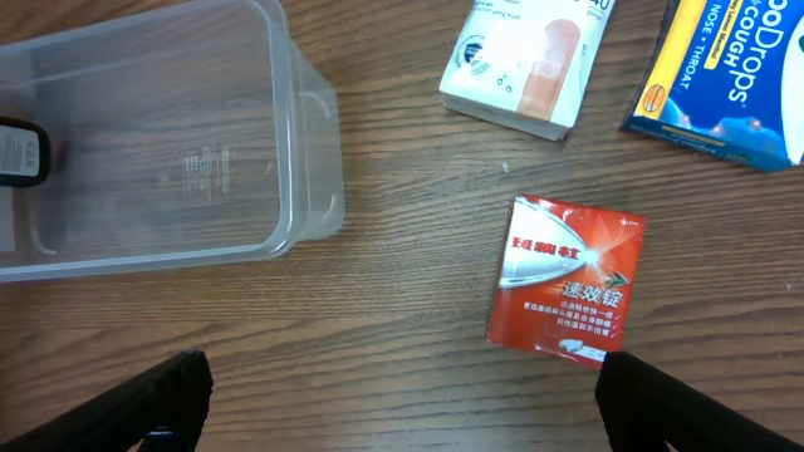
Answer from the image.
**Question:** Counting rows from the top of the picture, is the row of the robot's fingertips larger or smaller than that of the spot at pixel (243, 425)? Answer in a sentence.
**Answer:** The row number is smaller for the robot's fingertips.

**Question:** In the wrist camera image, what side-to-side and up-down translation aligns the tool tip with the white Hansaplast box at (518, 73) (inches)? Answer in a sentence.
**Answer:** Lining the jaws up with the white Hansaplast box at (518, 73) requires a translation of 2.6 inches right and 2.1 inches up.

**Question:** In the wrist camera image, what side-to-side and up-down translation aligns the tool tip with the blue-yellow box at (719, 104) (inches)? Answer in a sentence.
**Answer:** Lining the jaws up with the blue-yellow box at (719, 104) requires a translation of 6.5 inches right and 1.6 inches up.

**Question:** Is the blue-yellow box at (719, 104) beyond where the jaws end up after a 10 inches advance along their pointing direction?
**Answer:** no

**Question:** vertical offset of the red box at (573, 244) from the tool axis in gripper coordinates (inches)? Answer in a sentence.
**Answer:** The gripper's vertical error to the red box at (573, 244), expressed in its own frame, is 1.3 inches down.

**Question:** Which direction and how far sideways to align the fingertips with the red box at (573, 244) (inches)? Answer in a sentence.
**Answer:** Taken left-right from the claw, the red box at (573, 244) is located 3.8 inches right.

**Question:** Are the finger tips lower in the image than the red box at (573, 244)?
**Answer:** Yes.

